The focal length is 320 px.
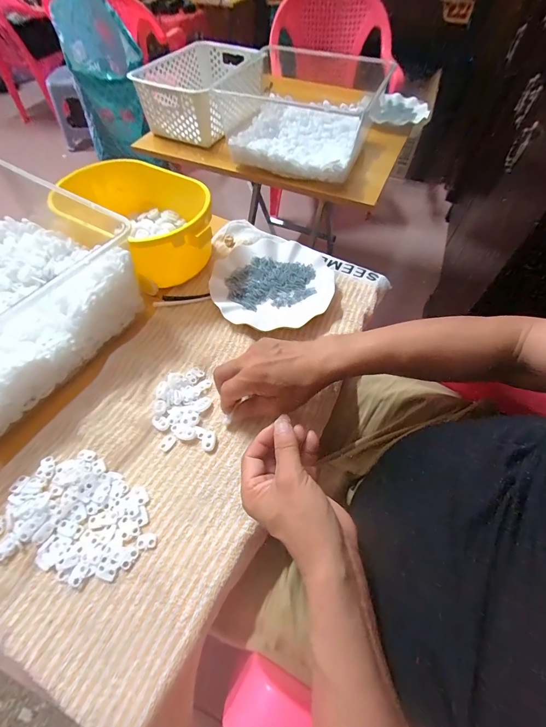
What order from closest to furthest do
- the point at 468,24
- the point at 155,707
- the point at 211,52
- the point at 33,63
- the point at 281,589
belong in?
1. the point at 155,707
2. the point at 281,589
3. the point at 211,52
4. the point at 468,24
5. the point at 33,63

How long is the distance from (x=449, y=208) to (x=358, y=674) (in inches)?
70.67

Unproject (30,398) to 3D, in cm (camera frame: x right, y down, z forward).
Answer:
(-28.3, 4.1, 36.9)

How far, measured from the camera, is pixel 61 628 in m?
0.278

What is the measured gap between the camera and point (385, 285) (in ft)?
1.673

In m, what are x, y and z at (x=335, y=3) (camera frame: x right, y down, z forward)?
(0.224, -1.301, 1.139)

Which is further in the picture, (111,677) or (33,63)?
(33,63)

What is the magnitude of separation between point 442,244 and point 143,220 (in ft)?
4.273

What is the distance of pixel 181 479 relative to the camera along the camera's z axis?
1.130ft

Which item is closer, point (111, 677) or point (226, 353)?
point (111, 677)

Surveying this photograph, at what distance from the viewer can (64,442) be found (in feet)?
1.198

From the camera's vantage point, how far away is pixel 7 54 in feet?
5.389

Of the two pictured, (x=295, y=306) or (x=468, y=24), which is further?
(x=468, y=24)

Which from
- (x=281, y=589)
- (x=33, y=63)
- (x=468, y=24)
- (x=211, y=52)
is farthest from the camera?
(x=33, y=63)

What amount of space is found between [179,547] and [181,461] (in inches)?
3.34

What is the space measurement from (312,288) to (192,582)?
0.400 m

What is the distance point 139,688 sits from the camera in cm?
25.7

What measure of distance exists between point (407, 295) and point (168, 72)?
1.252 m

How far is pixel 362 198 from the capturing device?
0.694 m

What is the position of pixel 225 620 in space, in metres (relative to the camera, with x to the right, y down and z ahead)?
(-0.050, 0.270, 0.332)

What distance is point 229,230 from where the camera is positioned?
0.571 meters

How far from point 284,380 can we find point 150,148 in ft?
2.557

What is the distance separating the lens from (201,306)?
47.7 cm
